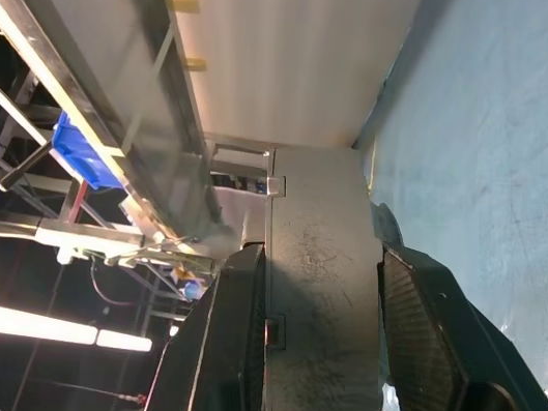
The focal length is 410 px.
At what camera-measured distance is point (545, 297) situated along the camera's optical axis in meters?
0.227

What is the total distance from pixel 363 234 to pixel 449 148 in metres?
0.351

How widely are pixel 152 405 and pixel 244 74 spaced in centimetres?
82.3

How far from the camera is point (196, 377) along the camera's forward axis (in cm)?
6.0

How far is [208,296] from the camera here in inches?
2.93

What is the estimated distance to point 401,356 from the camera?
0.078 meters

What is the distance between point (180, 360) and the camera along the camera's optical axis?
64mm

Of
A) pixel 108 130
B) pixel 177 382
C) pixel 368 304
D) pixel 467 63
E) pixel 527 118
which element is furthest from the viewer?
pixel 108 130

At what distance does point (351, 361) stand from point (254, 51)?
2.518 feet

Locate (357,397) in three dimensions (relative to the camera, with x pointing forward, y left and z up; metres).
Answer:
(0.088, -0.018, -0.042)

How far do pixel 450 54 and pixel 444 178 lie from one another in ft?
0.477

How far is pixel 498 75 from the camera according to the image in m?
0.327

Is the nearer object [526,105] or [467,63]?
[526,105]

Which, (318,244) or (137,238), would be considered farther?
(137,238)

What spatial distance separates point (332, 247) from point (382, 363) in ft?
0.092

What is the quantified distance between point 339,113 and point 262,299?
2.729 ft

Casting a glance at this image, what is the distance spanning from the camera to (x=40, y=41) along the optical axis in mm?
363

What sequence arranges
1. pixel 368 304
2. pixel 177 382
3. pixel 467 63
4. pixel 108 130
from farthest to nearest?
pixel 108 130 > pixel 467 63 > pixel 368 304 > pixel 177 382

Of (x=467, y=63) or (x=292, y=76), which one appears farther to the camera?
(x=292, y=76)

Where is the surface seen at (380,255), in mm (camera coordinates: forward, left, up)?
(91, -24, -11)

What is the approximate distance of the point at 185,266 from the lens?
963mm

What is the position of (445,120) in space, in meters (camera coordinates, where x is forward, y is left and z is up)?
(0.425, -0.179, 0.089)

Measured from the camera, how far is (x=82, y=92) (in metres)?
0.435
